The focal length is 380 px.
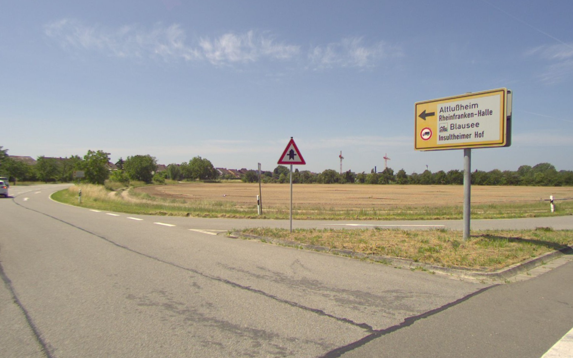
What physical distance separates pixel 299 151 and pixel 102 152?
208 ft

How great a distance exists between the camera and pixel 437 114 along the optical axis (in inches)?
391

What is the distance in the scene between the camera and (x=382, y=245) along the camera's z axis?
8.50 meters

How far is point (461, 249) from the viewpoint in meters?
8.21

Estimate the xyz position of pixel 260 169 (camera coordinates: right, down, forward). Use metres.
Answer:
(-1.32, -0.46, 19.03)

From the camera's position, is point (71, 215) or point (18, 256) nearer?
point (18, 256)

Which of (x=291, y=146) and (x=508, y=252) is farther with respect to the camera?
(x=291, y=146)

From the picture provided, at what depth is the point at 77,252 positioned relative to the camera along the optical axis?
8171 mm

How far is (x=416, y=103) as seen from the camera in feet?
33.1

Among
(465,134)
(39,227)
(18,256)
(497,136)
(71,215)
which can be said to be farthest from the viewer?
(71,215)

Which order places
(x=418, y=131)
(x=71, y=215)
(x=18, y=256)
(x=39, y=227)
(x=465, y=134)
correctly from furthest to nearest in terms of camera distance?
(x=71, y=215) → (x=39, y=227) → (x=418, y=131) → (x=465, y=134) → (x=18, y=256)

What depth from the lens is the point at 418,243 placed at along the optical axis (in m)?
9.04

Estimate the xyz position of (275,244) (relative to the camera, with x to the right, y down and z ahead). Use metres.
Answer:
(-0.30, 1.64, 9.78)

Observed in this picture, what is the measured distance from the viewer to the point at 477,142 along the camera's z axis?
35.7ft

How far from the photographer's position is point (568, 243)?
9519mm

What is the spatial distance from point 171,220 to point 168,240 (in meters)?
6.25

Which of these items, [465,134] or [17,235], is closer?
[465,134]

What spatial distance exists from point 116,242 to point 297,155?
5410 mm

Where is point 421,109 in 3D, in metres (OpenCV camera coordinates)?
(3.57, -1.76, 10.27)

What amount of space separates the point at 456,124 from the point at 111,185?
76680mm

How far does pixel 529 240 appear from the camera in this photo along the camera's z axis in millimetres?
9417

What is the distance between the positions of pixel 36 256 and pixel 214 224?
7.22 meters

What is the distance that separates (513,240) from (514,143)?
236 cm
